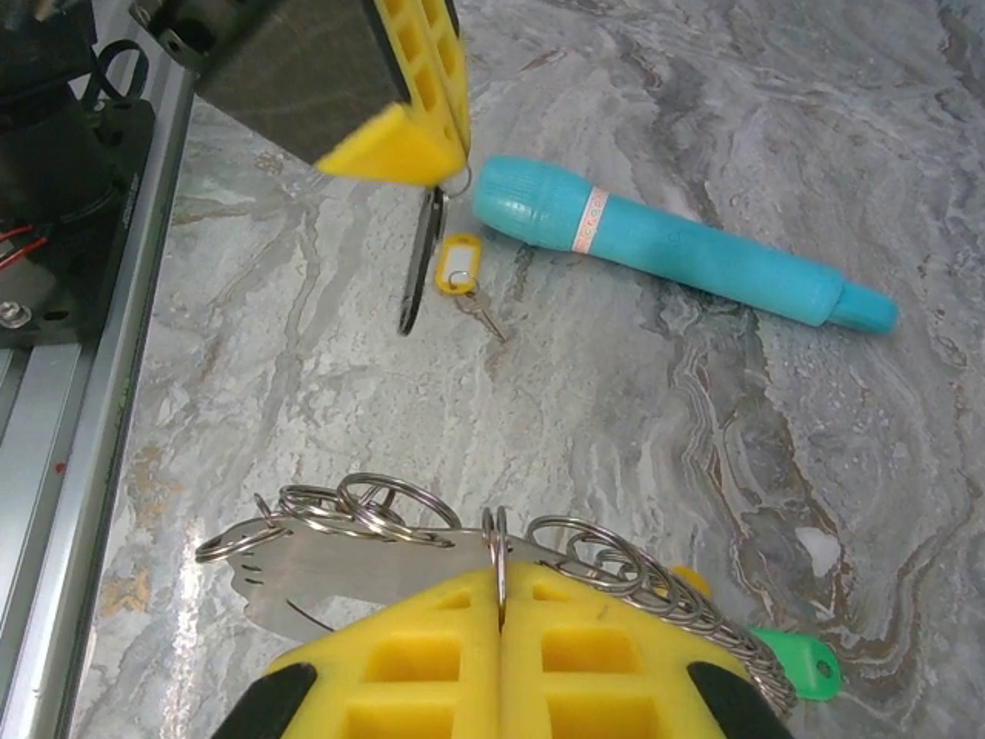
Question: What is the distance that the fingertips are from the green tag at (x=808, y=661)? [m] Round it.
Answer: 0.19 m

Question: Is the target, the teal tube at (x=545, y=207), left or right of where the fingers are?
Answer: Right

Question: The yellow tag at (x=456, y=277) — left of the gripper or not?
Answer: Yes

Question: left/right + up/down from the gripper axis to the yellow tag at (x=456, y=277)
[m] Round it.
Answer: Left by 0.02 m, then down by 0.02 m

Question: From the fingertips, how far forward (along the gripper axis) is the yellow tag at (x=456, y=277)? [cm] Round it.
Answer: 25 cm

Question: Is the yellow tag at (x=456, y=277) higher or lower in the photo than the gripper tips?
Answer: Higher

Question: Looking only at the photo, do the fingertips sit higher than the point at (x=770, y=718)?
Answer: Yes

